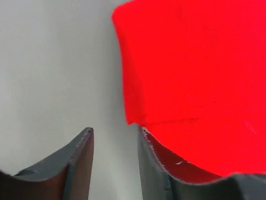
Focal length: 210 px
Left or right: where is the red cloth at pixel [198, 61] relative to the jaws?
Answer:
right
